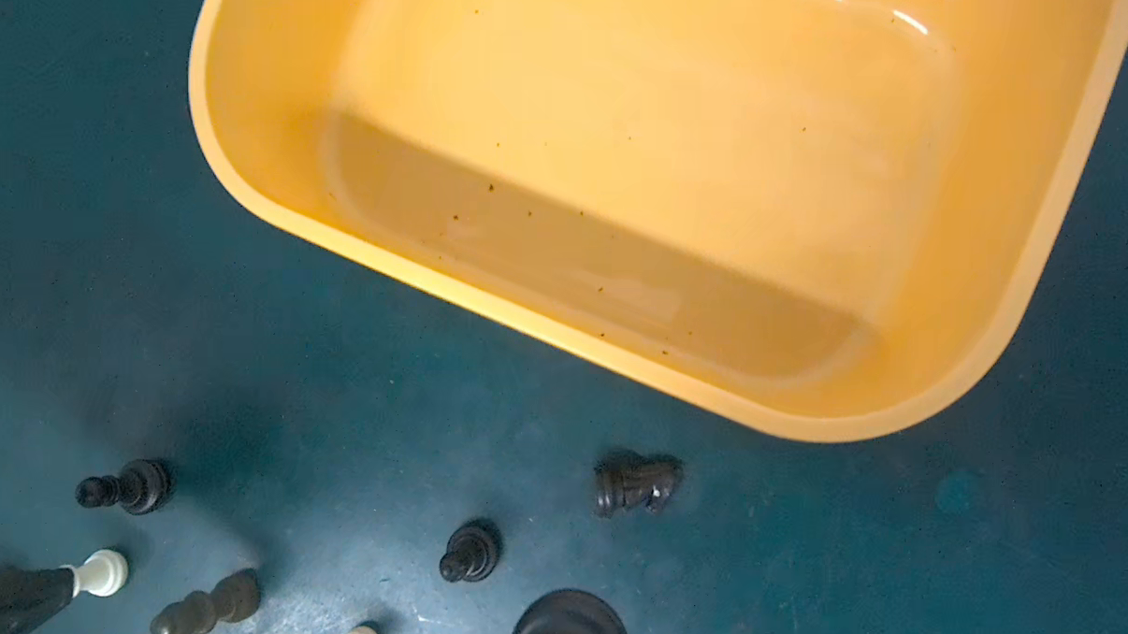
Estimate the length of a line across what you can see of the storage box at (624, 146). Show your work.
Actual size ≈ 24.4 cm
Endpoints: (201, 146), (1091, 146)
Size in pixels = 1091 − 201 = 890 px
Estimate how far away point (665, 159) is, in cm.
23.8
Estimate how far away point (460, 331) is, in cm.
25.1
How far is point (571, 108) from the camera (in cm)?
24.6
